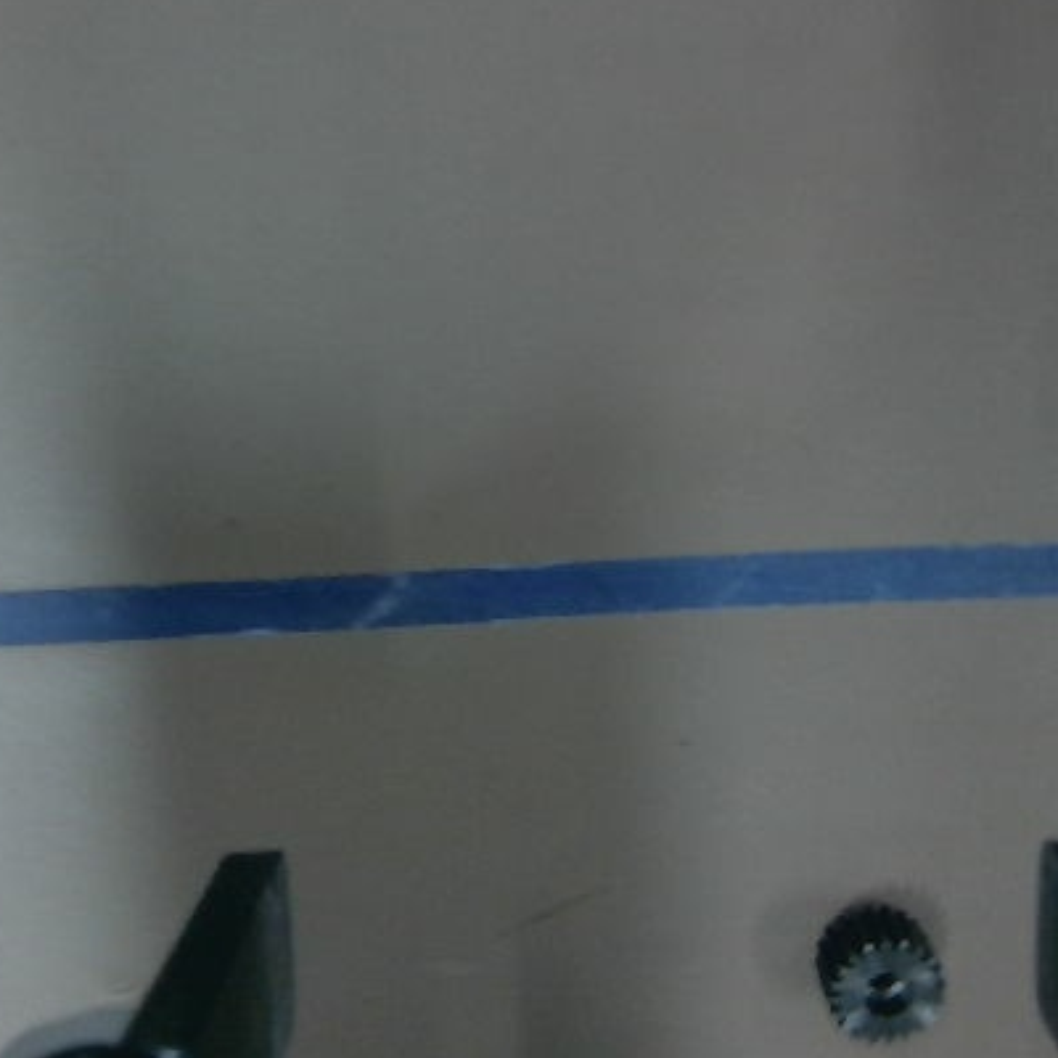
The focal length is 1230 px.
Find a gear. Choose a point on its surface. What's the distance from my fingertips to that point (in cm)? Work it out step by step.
Where the fingertips would meet: at (655, 873), depth ≈ 16.0 cm
Gear: at (879, 969), depth ≈ 22.5 cm
Forward = object depth - fingertip depth = 22.5 - 16.0 = 6.5 cm
Right of the fingertips ≈ 4.6 cm
Down from the fingertips ≈ 4.1 cm
Straight-line distance = sqrt(forward^2 + right^2 + down^2) = sqrt(6.5^2 + 4.6^2 + 4.1^2) = 9.0 cm
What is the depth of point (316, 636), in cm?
21.5
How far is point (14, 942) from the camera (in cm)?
22.6
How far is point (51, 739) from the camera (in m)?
0.218
